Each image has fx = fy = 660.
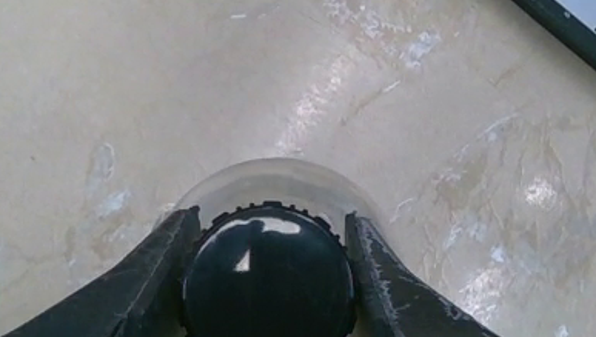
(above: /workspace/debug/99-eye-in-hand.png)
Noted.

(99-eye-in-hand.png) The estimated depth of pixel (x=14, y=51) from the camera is 371 millimeters.
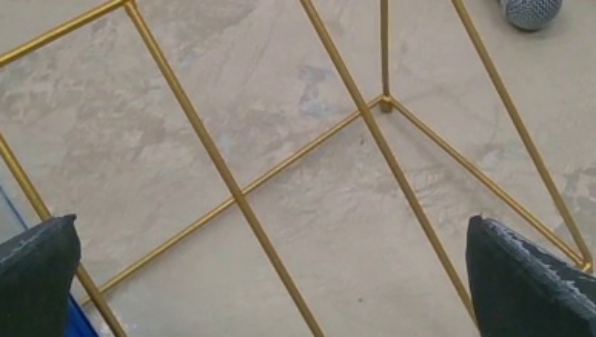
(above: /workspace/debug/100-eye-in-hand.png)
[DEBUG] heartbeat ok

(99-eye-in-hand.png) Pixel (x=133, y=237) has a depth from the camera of 357 millimeters.
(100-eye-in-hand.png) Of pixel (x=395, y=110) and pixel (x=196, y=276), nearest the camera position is pixel (x=196, y=276).
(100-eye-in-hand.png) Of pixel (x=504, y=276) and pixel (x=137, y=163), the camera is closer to pixel (x=504, y=276).
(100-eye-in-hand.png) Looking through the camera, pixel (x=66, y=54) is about 582 millimeters away.
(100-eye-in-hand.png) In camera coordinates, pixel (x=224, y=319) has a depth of 441 millimeters.
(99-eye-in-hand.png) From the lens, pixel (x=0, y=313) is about 344 millimeters away.
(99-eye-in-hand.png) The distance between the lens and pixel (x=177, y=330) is 115 millimeters.
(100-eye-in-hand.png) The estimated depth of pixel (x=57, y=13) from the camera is 612 millimeters.
